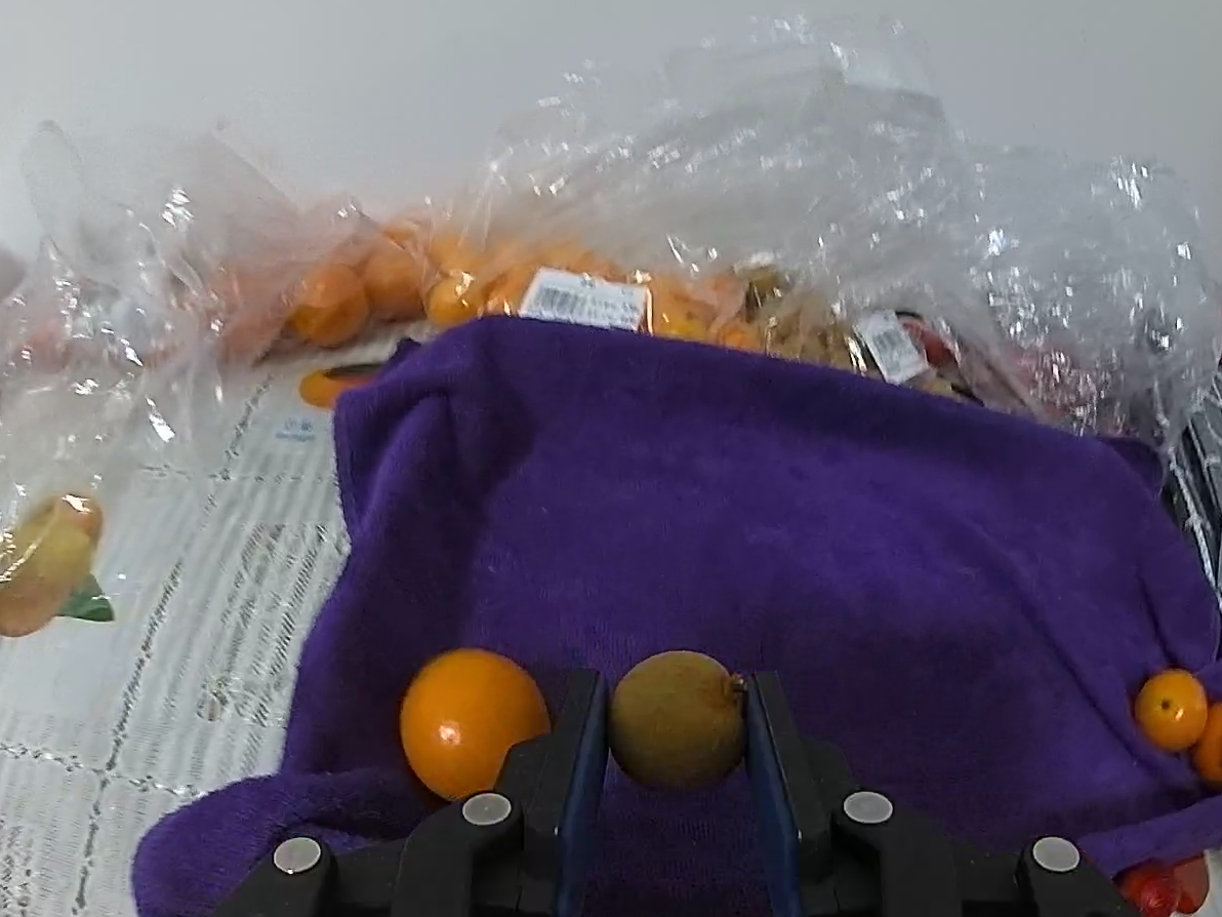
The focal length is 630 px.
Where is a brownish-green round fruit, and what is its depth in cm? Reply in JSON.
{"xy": [675, 712], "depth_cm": 11.0}
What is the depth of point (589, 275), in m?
0.29
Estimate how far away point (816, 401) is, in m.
0.26
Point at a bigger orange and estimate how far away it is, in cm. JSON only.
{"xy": [470, 703], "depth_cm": 12.2}
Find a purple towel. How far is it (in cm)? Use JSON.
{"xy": [960, 587], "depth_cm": 22.2}
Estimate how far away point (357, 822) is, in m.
0.10
